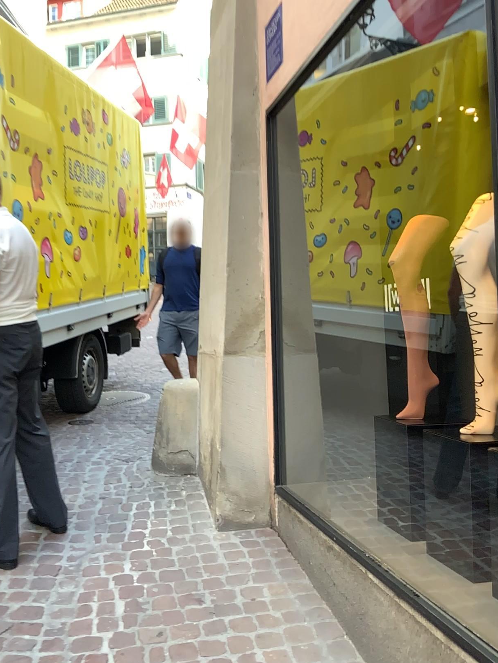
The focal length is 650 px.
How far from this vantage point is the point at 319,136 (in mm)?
3194

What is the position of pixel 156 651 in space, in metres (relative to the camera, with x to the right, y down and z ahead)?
(-0.30, 1.05, 2.18)

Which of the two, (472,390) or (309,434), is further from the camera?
(309,434)

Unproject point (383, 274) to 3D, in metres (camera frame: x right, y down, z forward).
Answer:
(0.66, -0.28, 3.20)

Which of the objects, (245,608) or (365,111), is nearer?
(245,608)

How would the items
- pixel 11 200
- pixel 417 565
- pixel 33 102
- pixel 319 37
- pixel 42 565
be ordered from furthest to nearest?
pixel 33 102 → pixel 11 200 → pixel 42 565 → pixel 319 37 → pixel 417 565

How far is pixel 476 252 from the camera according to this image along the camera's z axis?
204 cm

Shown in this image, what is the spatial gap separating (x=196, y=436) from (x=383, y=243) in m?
1.49

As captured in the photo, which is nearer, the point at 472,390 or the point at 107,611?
the point at 472,390

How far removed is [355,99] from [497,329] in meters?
1.89

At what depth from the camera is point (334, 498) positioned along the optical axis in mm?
2723

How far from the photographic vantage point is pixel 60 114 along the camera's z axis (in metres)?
4.85

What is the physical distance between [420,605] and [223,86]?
8.97 feet

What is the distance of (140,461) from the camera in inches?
161

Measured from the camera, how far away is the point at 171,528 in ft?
10.2

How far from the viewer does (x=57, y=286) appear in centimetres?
478

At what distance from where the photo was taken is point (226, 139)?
3.41 metres

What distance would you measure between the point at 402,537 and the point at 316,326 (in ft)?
4.15

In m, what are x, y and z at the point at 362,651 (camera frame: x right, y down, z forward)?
(0.36, 1.02, 2.13)

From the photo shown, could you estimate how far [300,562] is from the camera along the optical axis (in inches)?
108

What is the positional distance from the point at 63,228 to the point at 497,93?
398cm

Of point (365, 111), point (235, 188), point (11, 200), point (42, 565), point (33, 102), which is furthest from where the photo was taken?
point (33, 102)

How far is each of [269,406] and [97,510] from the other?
3.38 feet
